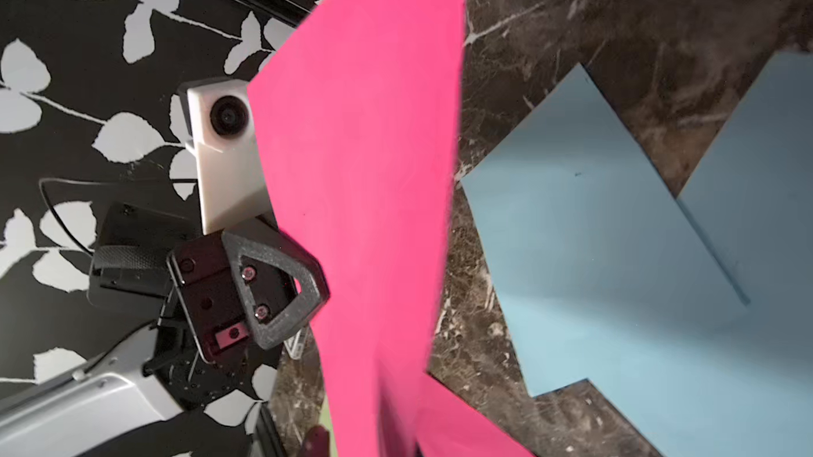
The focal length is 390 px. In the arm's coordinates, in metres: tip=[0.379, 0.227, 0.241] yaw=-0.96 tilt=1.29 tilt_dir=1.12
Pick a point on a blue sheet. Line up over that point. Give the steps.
Blue sheet: pixel (602, 266)
Spot straight below the gripper: (749, 456)
Error right in the picture ~ -0.038 m
Error up in the picture ~ 0.108 m
Picture right, in the arm's axes = (cos(yaw), sin(yaw)) = (cos(-0.96), sin(-0.96)) = (0.574, -0.819)
Picture up, in the arm's axes = (-sin(yaw), cos(yaw)) = (0.819, 0.574)
Move = error right * picture right + error up * picture up = -0.038 * (0.574, -0.819) + 0.108 * (0.819, 0.574) = (0.067, 0.093) m
Target = tip + move = (0.379, 0.227) + (0.067, 0.093) = (0.446, 0.320) m
Distance to move = sqrt(0.067**2 + 0.093**2) = 0.115 m
Already lined up (within 0.02 m)? 0.115 >= 0.02, so no
